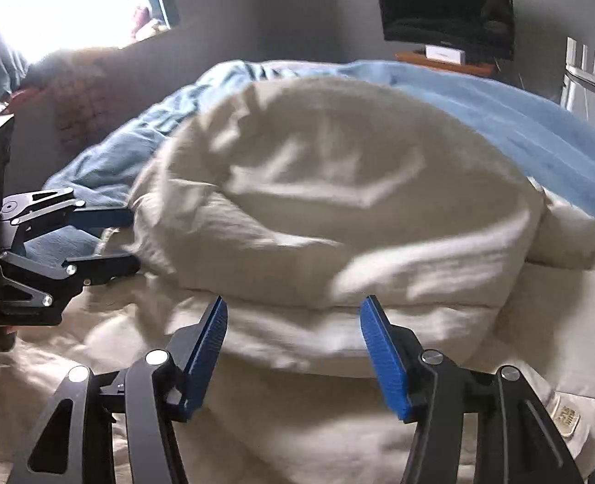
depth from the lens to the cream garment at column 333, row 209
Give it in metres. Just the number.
0.17
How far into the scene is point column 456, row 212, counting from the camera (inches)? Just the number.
6
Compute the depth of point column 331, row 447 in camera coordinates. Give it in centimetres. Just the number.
13
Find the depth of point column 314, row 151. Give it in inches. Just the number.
8
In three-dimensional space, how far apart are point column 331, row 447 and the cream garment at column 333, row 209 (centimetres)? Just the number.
15
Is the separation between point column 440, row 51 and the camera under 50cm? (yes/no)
no
